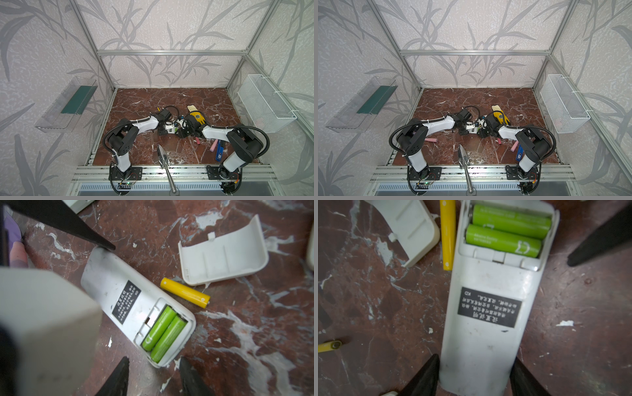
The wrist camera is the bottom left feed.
### How far to the left or right of where the gripper is pointing is the cover at [224, 256]? Reply in plain English.
It comes to 59 mm right.

### How far forward, along the gripper's axis, is the cover at [224, 256] from the tips of the jaws? Reply in plain English.
That'd be 33 mm.

### In this wrist-cam shot, should you move up or down to point straight at the cover at [224, 256]? Reply in plain English.
The answer is up.

